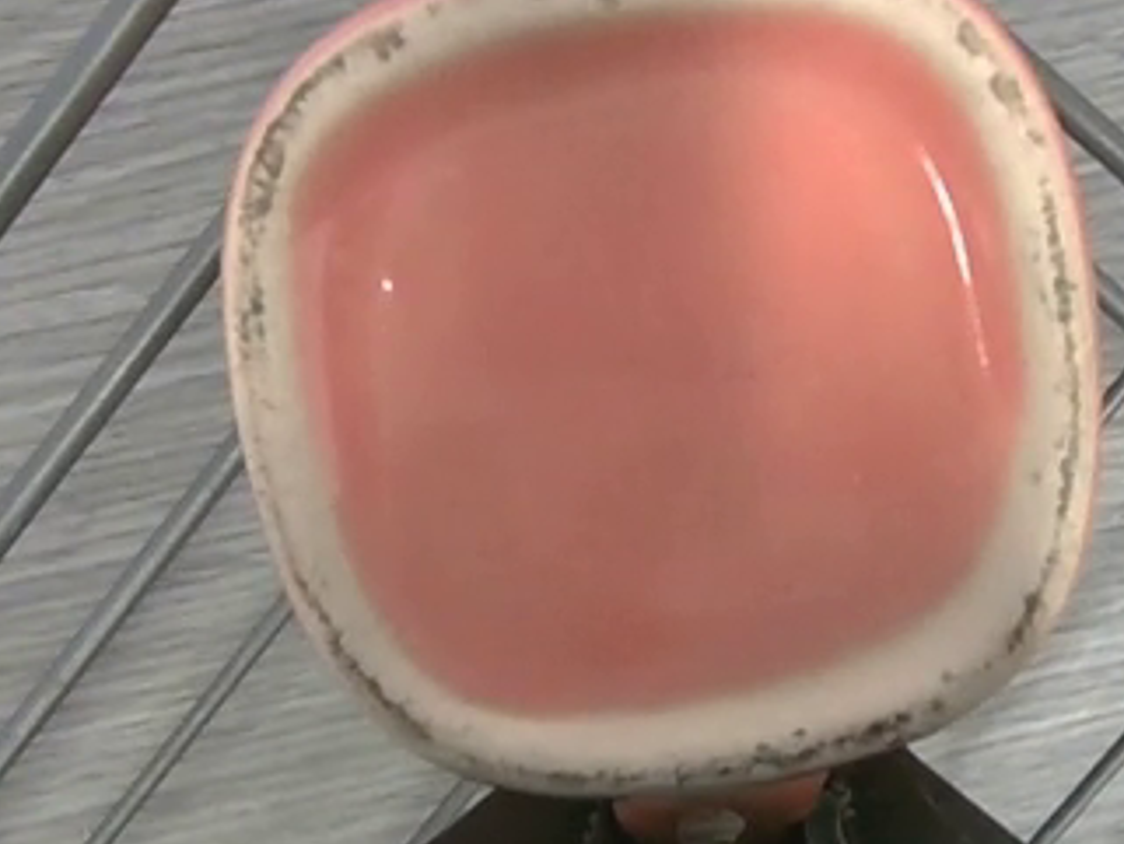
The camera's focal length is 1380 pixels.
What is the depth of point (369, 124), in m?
0.082
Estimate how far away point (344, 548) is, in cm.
8.6
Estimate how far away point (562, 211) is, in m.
0.082
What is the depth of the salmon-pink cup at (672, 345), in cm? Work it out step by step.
True span: about 5.3 cm
Edge pixels: (237, 400), (1092, 293)
Span in pixels = sqrt((1092 - 237)^2 + (400 - 293)^2) = 862 px
Depth = focal length * true span / span in pixels = 1380 * 5.3 / 862 = 8.5 cm
